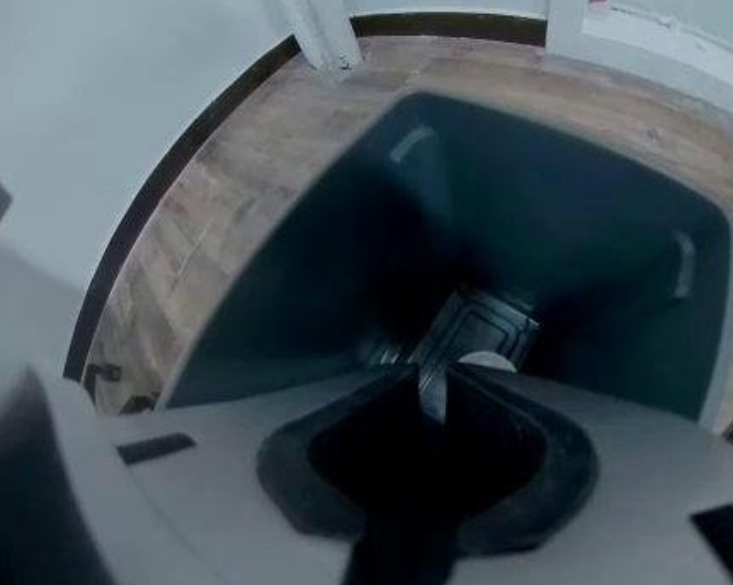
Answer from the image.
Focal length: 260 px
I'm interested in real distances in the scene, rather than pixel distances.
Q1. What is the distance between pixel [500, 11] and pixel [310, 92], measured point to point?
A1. It comes to 63.2 centimetres.

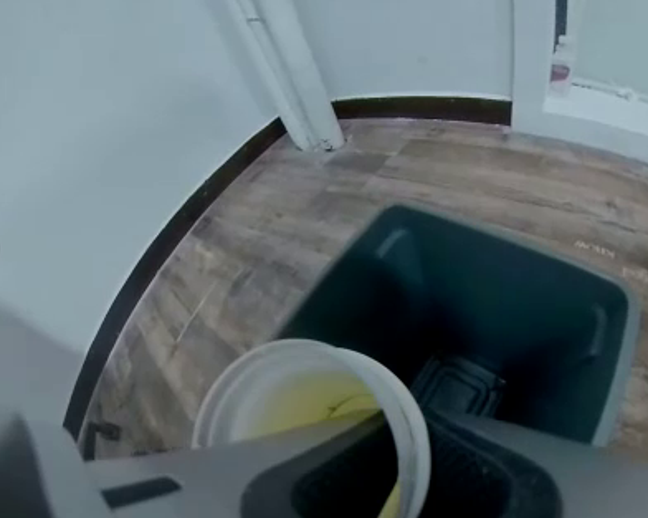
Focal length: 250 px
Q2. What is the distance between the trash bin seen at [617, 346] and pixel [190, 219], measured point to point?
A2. It comes to 125.2 centimetres.

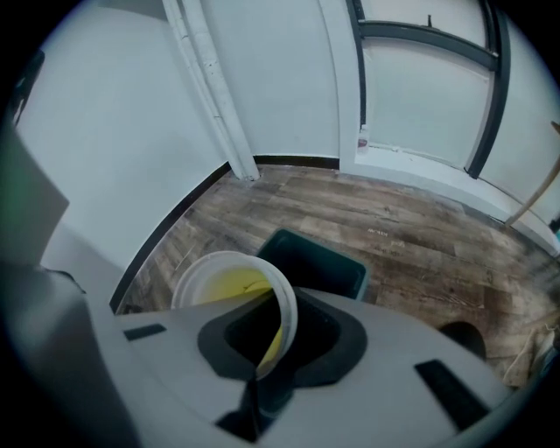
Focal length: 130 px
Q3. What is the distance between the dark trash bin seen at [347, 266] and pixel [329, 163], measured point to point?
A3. It comes to 78.1 centimetres.

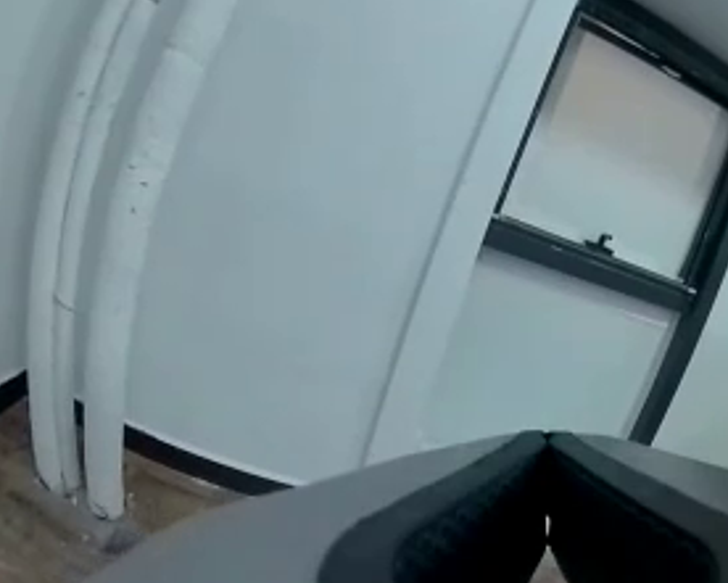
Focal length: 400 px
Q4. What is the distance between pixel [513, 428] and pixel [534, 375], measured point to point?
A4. It comes to 22.0 centimetres.

